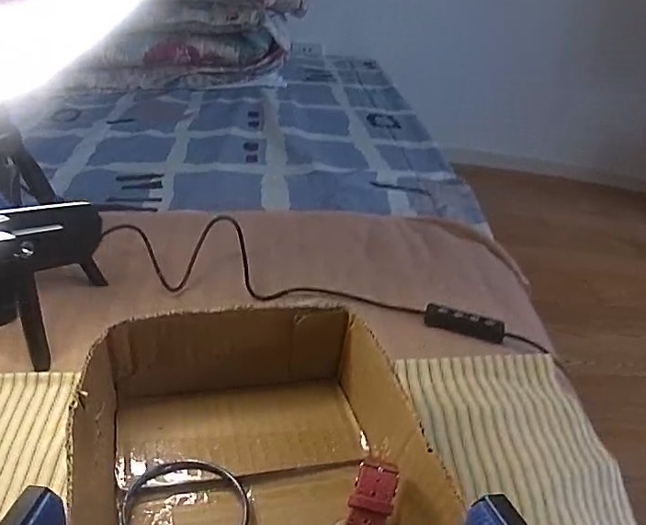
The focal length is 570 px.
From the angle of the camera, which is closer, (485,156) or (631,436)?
(631,436)

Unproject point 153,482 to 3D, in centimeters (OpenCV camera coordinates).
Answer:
(-9.6, 12.5, 29.5)

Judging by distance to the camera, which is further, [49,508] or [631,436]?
[631,436]

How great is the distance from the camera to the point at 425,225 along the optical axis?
2.041 feet

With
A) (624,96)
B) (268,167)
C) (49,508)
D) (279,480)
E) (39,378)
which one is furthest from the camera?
(624,96)

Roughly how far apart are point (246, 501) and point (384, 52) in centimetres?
151.2

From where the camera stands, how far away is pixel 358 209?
0.671 metres

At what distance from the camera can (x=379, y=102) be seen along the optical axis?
1.127 metres

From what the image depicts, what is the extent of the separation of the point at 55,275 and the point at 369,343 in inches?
12.51

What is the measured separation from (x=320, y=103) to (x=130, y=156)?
1.418 ft

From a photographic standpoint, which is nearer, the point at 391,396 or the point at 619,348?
the point at 391,396

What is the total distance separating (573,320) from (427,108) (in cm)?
85.5

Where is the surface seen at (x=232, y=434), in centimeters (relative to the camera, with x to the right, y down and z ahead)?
(-5.5, 10.6, 33.5)

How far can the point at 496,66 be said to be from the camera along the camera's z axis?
1.615 meters

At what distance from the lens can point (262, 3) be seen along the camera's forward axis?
101.3 cm

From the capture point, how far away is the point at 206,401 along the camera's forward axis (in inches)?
14.08

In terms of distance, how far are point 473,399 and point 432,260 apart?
19.7cm

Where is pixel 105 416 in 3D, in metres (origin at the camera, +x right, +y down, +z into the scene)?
(-0.130, 0.090, 0.311)

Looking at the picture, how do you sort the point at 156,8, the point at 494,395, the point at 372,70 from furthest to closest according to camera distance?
the point at 372,70, the point at 156,8, the point at 494,395

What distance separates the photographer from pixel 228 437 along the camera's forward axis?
33.3cm

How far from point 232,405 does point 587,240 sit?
1.320 meters

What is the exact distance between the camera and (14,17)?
30.1 cm

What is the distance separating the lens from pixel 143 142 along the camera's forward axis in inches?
33.10
